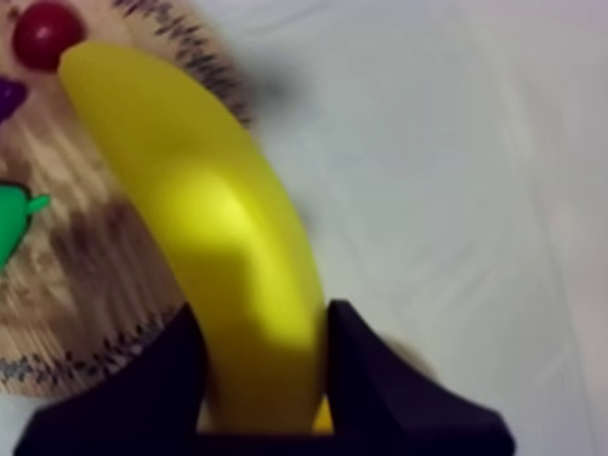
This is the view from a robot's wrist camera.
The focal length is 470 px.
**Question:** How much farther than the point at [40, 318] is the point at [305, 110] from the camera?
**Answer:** The extra depth of the point at [305, 110] over the point at [40, 318] is 60 millimetres.

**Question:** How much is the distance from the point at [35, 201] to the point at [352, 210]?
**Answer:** The 3D distance between the point at [35, 201] and the point at [352, 210] comes to 223 millimetres.

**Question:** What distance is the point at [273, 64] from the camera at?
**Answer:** The point at [273, 64] is at a depth of 321 millimetres.

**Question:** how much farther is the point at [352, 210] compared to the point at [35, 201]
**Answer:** The depth gap between the point at [35, 201] and the farther point at [352, 210] is 89 millimetres.

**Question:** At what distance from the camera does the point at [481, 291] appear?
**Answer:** The range from the camera to the point at [481, 291] is 405 millimetres.

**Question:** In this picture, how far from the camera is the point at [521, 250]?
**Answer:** Seen from the camera, the point at [521, 250] lies at a depth of 421 millimetres.

